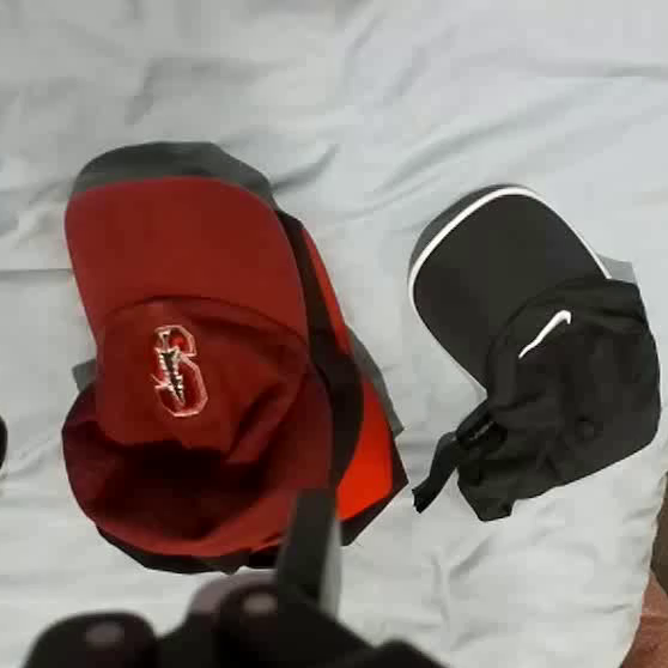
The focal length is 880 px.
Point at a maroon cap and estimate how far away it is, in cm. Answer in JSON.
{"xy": [196, 435], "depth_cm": 54.4}
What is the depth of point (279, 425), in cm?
55.1
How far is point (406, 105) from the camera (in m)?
0.551
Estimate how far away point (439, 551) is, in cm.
74.8
